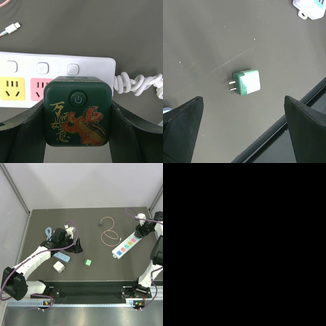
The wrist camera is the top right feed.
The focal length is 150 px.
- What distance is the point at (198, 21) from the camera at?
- It's 24.4 cm away.
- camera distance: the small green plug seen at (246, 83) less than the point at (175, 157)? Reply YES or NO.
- NO
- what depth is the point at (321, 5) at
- Depth: 33.4 cm.
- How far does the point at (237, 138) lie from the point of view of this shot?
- About 31.2 cm from the camera.
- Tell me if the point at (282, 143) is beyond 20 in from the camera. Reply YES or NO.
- NO
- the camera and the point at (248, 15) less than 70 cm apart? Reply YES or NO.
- YES
